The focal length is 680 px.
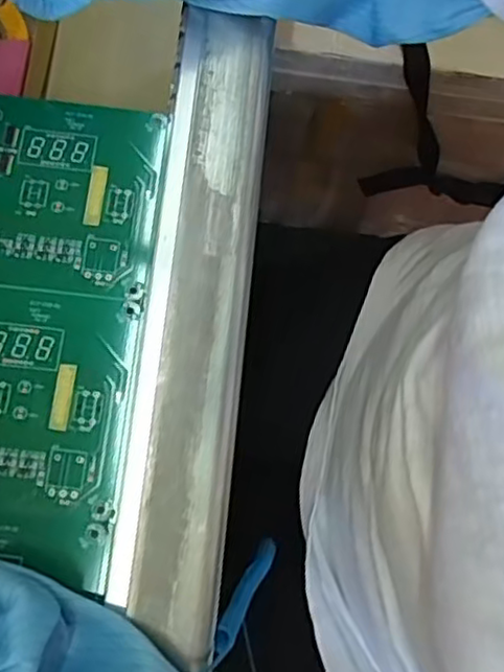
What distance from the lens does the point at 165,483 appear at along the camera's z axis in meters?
0.318

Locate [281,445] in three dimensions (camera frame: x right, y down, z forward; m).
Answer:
(0.025, 0.090, 0.613)

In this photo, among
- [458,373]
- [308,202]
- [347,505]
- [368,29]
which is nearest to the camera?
[458,373]

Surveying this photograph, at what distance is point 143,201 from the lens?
0.348m

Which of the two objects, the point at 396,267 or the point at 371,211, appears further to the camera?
the point at 371,211

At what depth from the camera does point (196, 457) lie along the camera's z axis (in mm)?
321

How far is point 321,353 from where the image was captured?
62.9 centimetres

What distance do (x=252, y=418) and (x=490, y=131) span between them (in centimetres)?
39.3

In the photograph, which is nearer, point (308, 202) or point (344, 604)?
point (344, 604)

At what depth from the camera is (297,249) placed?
3.796 ft

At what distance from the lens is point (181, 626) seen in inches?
12.40

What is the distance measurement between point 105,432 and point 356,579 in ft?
0.667

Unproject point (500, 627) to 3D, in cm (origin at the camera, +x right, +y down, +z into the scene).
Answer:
(9.2, 10.6, 27.9)

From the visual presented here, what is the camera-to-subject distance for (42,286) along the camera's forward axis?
1.114ft

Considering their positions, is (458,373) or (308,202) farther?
(308,202)

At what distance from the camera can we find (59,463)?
1.080 feet

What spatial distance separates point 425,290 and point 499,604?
9.15 inches

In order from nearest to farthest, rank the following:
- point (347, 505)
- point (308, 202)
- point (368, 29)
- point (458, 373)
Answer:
point (458, 373)
point (368, 29)
point (347, 505)
point (308, 202)

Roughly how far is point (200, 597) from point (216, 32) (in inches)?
11.00

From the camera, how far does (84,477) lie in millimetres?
329

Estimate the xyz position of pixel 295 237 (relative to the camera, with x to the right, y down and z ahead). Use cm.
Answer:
(7.3, -17.2, 115.3)

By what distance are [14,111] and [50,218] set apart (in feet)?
0.219

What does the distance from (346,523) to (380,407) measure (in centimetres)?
7.9
